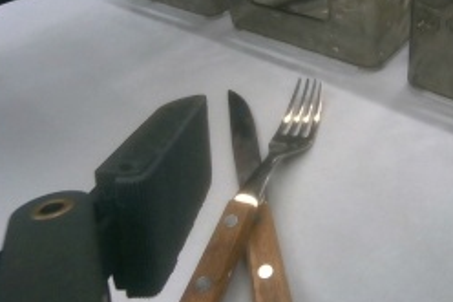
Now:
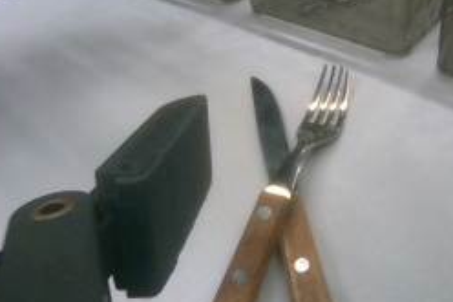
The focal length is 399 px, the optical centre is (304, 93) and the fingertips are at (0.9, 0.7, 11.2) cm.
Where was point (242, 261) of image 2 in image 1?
[206, 268]
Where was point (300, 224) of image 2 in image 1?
[266, 231]
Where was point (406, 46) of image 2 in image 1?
[378, 61]
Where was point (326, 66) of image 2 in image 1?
[300, 80]
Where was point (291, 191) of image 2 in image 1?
[258, 199]
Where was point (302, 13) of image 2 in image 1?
[280, 29]
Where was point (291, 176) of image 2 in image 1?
[260, 185]
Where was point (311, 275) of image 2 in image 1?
[274, 281]
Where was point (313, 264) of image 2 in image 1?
[276, 270]
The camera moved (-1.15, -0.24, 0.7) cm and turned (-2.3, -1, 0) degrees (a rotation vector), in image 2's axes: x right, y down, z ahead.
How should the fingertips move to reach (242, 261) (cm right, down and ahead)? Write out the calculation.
In image 1: (206, 268)
Lens distortion: small
Without the rotation = (206, 268) rotated by (2.3, 1, 0) degrees = (215, 249)
Disparity in x = 215 - 242 = -27 px
Pixels from centre = 215 - 304 = -89 px
Depth = (focal length * move right - pixels from centre * move ahead) / disparity = (399 * (-1.15) - (-89) * 0.7) / (-27) = (-458.85 - (-62.3)) / (-27) = -396.55 / (-27) = 14.7 cm
Right of the camera = (x - centre x) * depth / focal length = (242 - 304) * 14.7 / 399 = -2.3 cm
Down from the camera = (y - centre y) * depth / focal length = (261 - 93) * 14.7 / 399 = 6.2 cm
From the fingertips = (right, down, depth) - fingertips = (-2.3, 6.2, 14.7) - (0.9, 0.7, 11.2) = (-3.2, 5.5, 3.5) cm
Would the fingertips close on that exact spot? no
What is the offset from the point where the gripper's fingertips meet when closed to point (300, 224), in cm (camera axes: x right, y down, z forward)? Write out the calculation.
In image 1: (266, 231)
Lens distortion: small
Without the rotation = (266, 231) rotated by (2.3, 1, 0) degrees = (273, 213)
Disparity in x = 273 - 300 = -27 px
Pixels from centre = 273 - 304 = -31 px
Depth = (focal length * move right - pixels from centre * move ahead) / disparity = (399 * (-1.15) - (-31) * 0.7) / (-27) = (-458.85 - (-21.7)) / (-27) = -437.15 / (-27) = 16.2 cm
Right of the camera = (x - centre x) * depth / focal length = (300 - 304) * 16.2 / 399 = -0.2 cm
Down from the camera = (y - centre y) * depth / focal length = (224 - 93) * 16.2 / 399 = 5.3 cm
From the fingertips = (right, down, depth) - fingertips = (-0.2, 5.3, 16.2) - (0.9, 0.7, 11.2) = (-1.1, 4.6, 5.0) cm
Would the fingertips close on that exact spot? no
